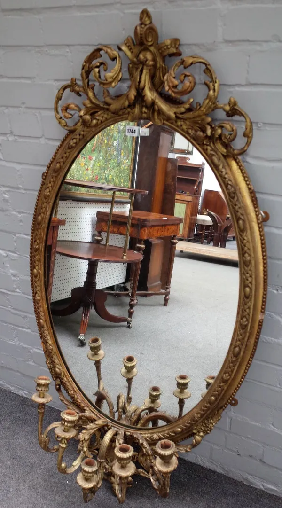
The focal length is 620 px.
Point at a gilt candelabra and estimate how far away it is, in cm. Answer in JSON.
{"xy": [111, 439], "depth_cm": 152.4}
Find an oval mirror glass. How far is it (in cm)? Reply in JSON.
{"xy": [148, 286], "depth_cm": 155.6}
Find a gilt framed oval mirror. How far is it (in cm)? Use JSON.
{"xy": [144, 261], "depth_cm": 153.7}
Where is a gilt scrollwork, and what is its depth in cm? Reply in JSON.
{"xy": [151, 89], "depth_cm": 143.0}
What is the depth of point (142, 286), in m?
1.558
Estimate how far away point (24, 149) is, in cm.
170.9
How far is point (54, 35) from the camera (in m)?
1.593
